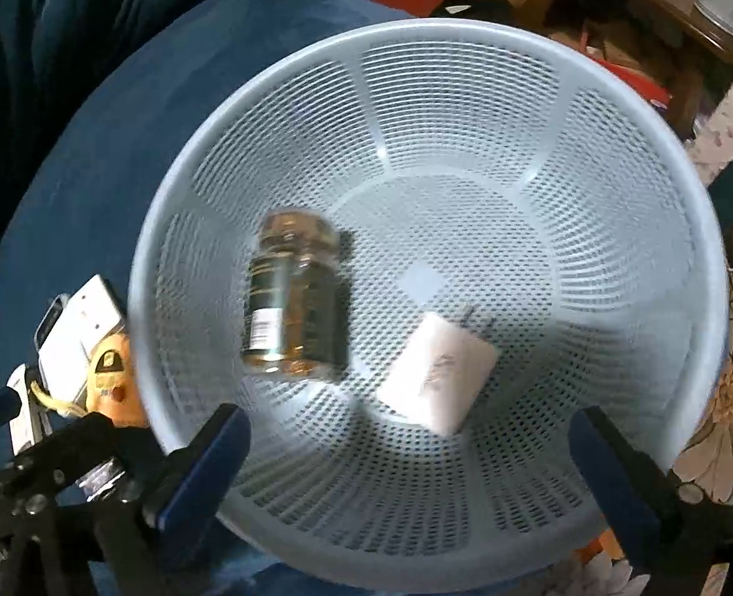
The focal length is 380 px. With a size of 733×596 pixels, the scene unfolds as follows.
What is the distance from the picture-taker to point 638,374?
12.3 cm

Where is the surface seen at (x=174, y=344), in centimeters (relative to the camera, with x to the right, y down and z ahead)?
(-9.0, 2.1, 16.2)

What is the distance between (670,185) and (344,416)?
18.9 centimetres

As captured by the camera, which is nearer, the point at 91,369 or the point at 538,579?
the point at 91,369

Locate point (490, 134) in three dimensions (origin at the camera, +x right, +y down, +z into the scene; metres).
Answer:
(0.072, -0.098, 0.205)

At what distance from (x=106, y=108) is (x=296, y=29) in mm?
280

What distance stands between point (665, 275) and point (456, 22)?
0.161m

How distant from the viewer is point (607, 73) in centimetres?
13.0

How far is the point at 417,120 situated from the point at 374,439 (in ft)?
0.597

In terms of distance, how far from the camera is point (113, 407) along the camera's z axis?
0.666 feet

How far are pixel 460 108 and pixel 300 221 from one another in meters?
0.113

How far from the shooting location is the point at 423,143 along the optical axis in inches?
8.72

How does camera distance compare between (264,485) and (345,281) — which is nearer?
(264,485)

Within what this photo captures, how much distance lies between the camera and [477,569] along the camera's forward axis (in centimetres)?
9.2

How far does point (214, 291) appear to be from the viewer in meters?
0.195

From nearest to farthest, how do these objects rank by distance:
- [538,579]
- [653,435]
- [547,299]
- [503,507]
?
[653,435] → [503,507] → [547,299] → [538,579]

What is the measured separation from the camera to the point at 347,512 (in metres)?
0.134

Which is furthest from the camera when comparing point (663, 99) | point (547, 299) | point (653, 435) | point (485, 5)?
point (485, 5)

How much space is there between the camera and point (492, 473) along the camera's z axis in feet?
0.497

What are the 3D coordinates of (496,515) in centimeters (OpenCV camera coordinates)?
(4.6, 7.9, 11.7)

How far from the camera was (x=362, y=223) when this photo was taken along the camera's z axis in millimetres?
221

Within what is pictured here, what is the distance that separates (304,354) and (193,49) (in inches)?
16.47

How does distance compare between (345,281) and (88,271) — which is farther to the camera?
(88,271)
